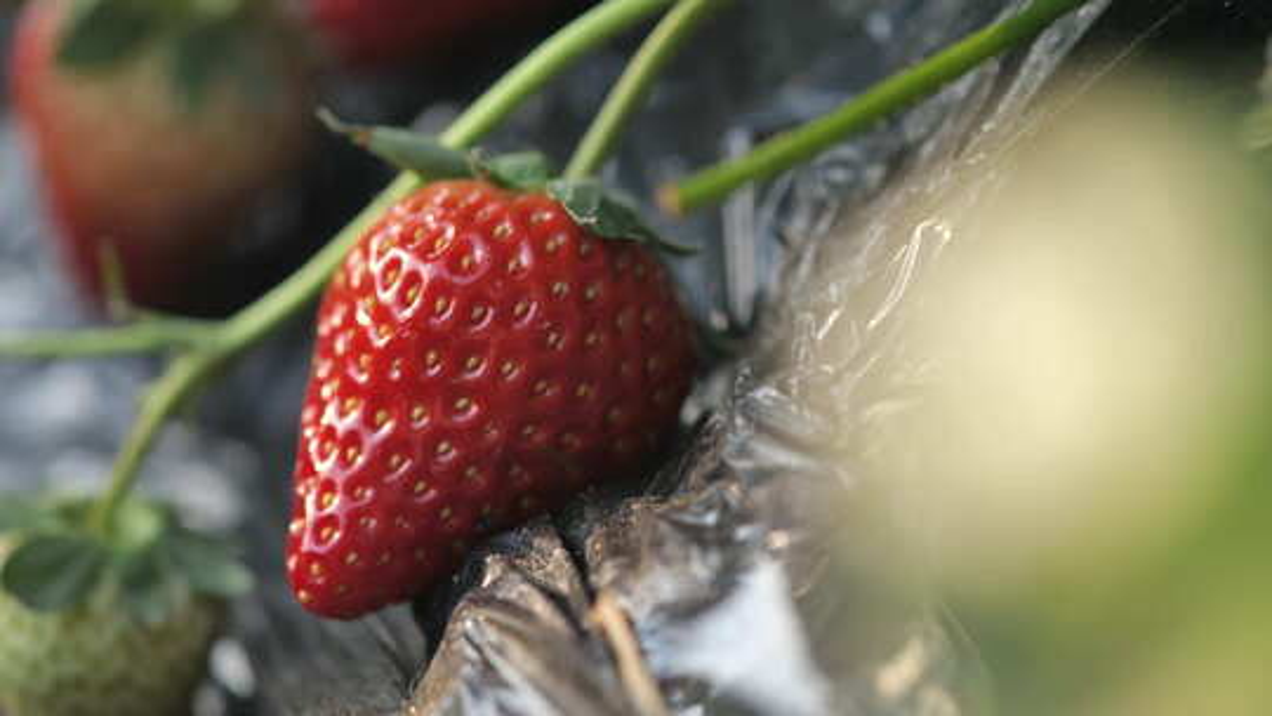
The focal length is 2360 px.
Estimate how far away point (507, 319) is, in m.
0.195
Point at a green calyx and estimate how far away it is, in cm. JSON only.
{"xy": [507, 175], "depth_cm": 20.2}
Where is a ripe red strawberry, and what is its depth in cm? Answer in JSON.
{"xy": [472, 385], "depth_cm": 19.5}
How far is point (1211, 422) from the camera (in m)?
0.172
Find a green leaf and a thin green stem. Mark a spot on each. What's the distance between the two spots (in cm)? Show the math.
Green leaf: pixel (403, 149), depth ≈ 20.2 cm
Thin green stem: pixel (149, 429), depth ≈ 22.8 cm
Gap in the image plane ≈ 3.7 cm
Depth gap = 22.8 - 20.2 = 2.6 cm
Straight-line distance = sqrt(gap in the image plane^2 + depth gap^2) = sqrt(3.7^2 + 2.6^2) = 4.5 cm
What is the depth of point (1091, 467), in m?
0.174
